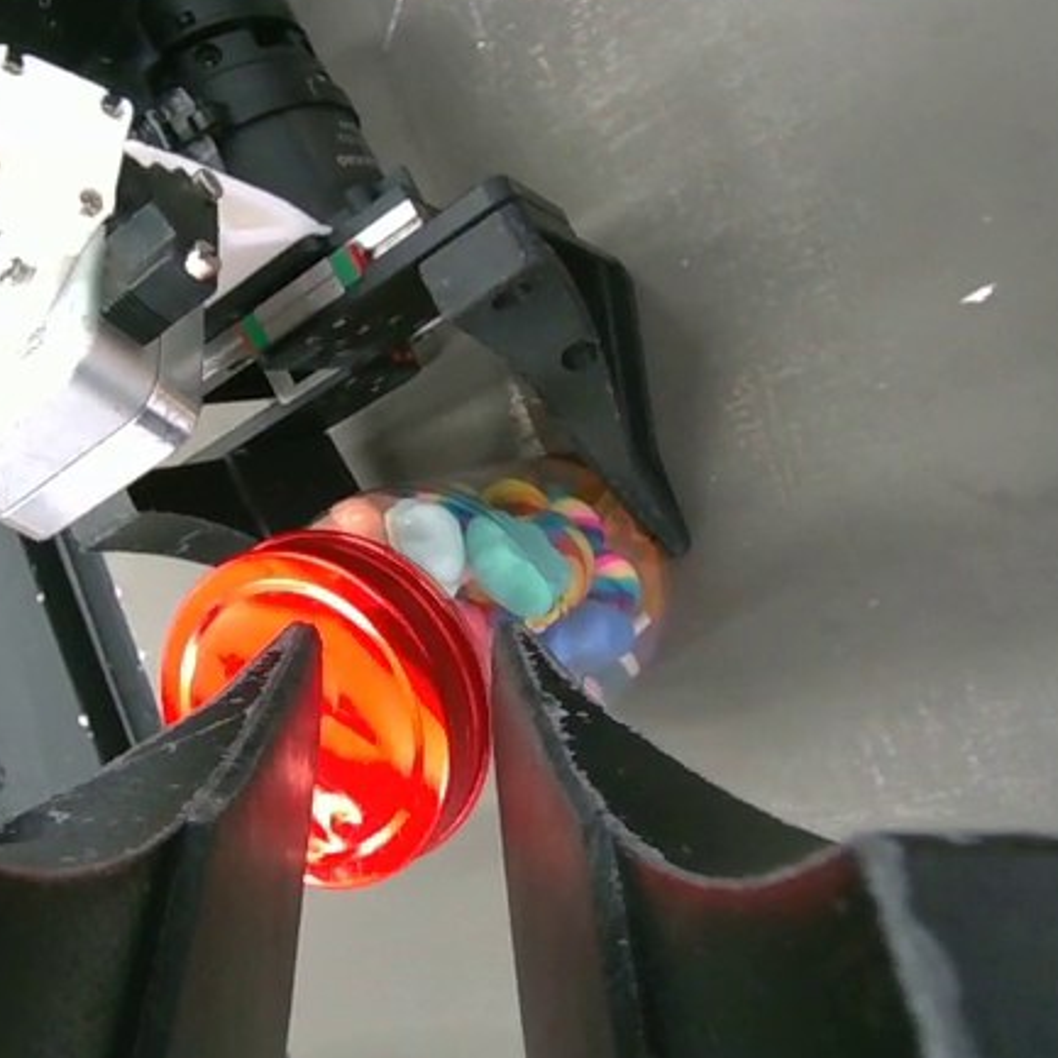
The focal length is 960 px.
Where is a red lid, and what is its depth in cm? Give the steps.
Position in the image: (406, 704)
Opposite edges: (223, 565), (458, 827)
Size in the image = √((458 - 223)² + (827 - 565)²) = 352 px
Real size ≈ 6.1 cm
Distance = focal length × real size / size in the image = 960 × 6.1 / 352 = 16.6 cm
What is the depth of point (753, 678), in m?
0.261
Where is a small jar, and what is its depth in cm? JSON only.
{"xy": [406, 582], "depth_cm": 16.3}
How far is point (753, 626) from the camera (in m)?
0.259
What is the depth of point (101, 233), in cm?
14.2
